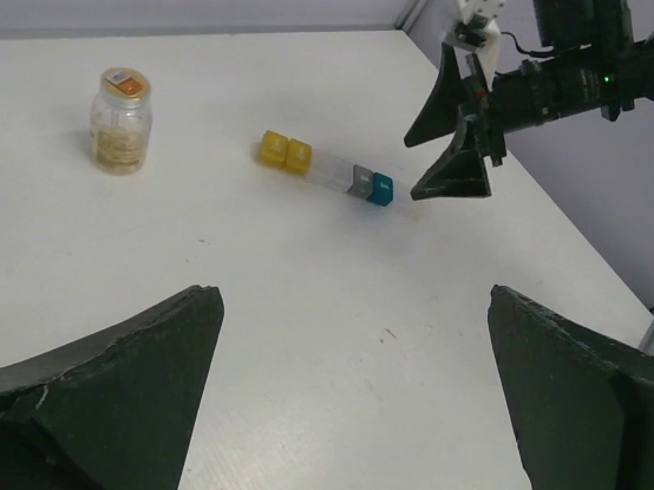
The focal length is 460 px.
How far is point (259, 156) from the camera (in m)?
0.546
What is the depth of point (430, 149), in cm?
72.7
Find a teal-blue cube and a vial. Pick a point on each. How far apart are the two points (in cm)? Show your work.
Teal-blue cube: at (380, 196), depth ~ 58.1 cm
Vial: at (121, 110), depth ~ 38.9 cm
Offset in the image plane ~ 23.9 cm
Depth offset = 58.1 - 38.9 = 19.2 cm
Distance = sqrt(offset in the image plane**2 + depth offset**2) = sqrt(23.9**2 + 19.2**2) = 30.7 cm
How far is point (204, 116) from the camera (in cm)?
54.4
